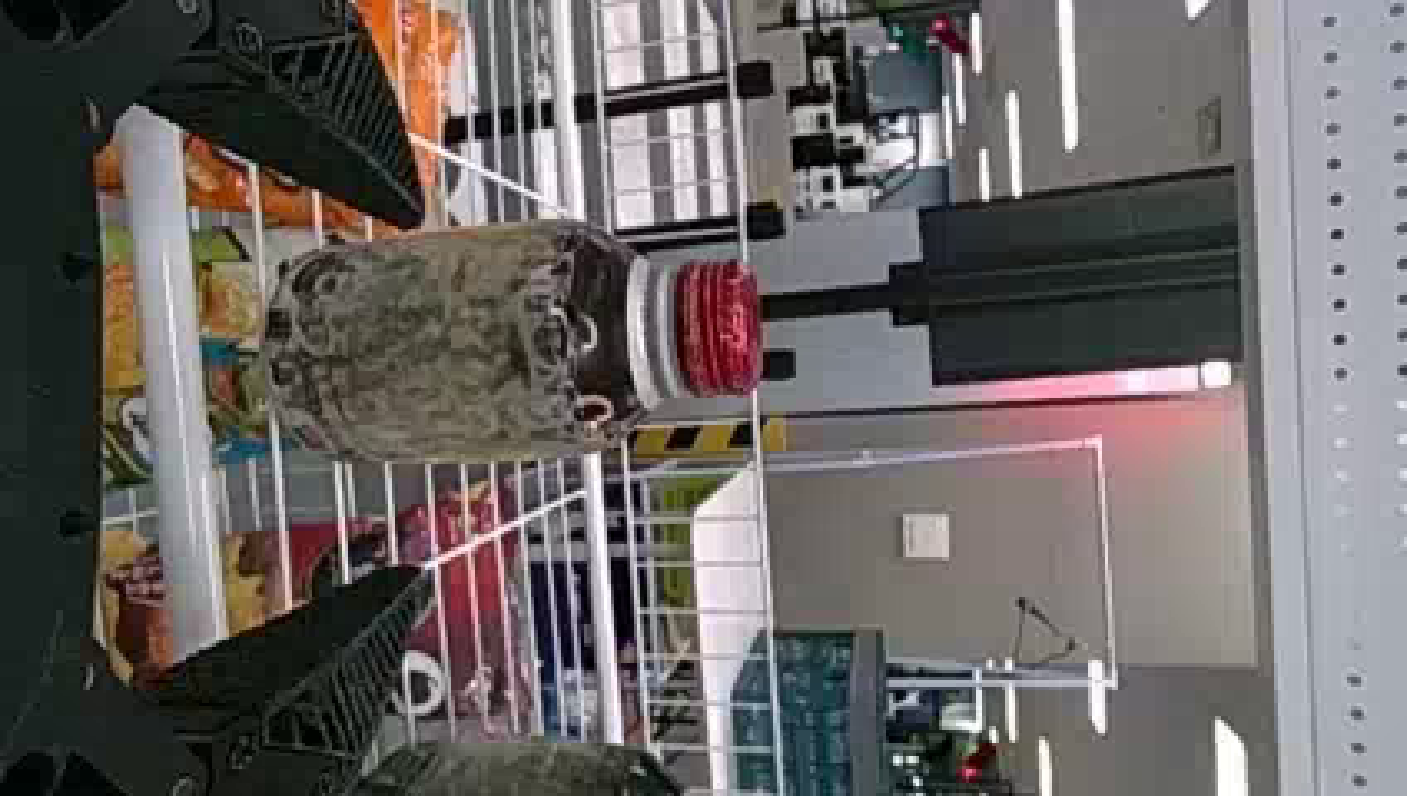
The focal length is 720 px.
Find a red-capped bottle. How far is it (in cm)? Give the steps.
Pixel: (476, 343)
Opposite edges: (267, 356), (757, 327)
Apparent span = √((757 - 267)² + (356 - 327)²) = 491 px
Actual span ≈ 12.8 cm
Depth = focal length · actual span / apparent span = 720 · 12.8 / 491 = 18.8 cm
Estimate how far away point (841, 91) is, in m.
8.366
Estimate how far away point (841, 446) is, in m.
2.053
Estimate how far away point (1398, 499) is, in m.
0.328
